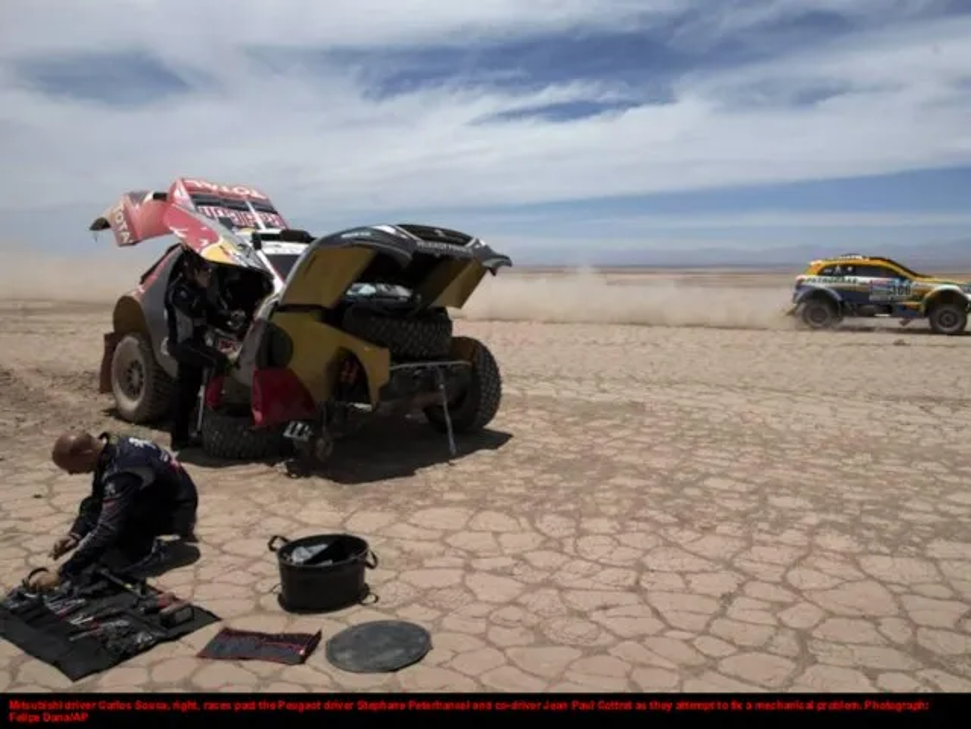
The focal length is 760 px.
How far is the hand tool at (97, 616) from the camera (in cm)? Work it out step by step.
Edge pixels: (68, 622), (121, 610)
Actual size across the view ≈ 27.8 cm
Size in the image = √((121 - 68)² + (622 - 610)²) = 54 px
Distance = focal length · actual size / size in the image = 760 · 27.8 / 54 = 391.3 cm
